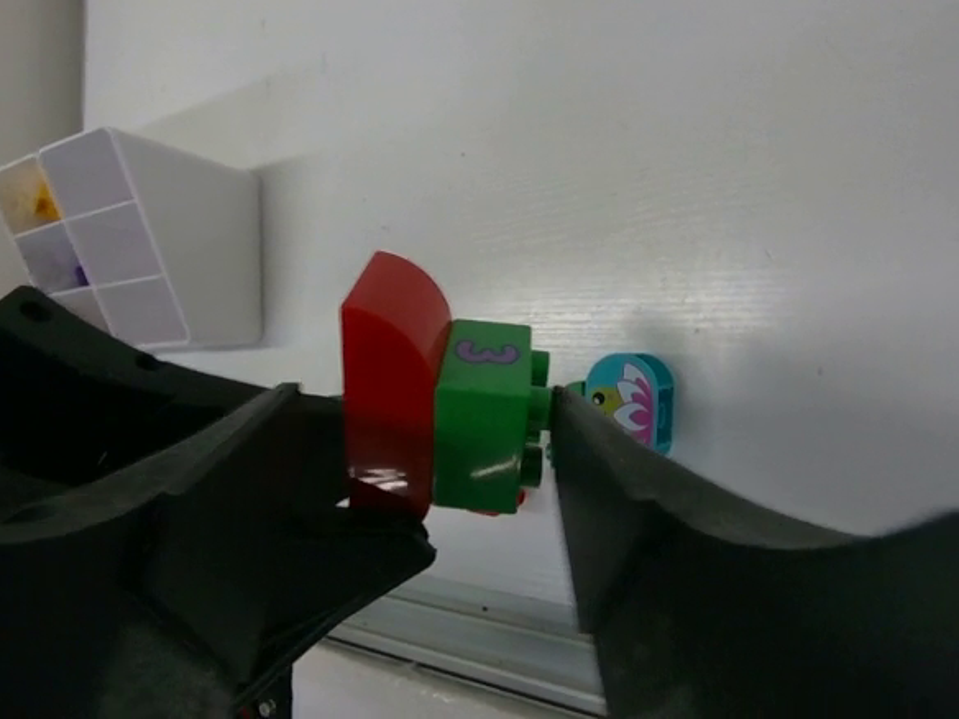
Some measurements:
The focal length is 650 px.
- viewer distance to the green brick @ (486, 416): 13.1 cm.
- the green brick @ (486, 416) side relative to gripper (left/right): Right.
